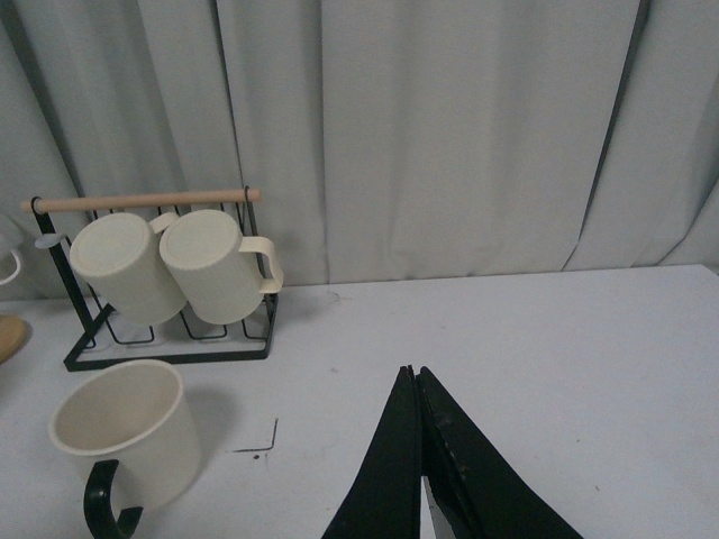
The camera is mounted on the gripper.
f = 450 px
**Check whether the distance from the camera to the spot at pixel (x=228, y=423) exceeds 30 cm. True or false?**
true

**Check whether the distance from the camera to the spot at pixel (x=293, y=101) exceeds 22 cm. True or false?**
true

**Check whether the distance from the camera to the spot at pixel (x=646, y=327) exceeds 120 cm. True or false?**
false

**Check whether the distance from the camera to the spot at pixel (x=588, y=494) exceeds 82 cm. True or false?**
false

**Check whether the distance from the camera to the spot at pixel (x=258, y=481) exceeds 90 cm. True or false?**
false

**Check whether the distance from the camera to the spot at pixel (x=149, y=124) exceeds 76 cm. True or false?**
false

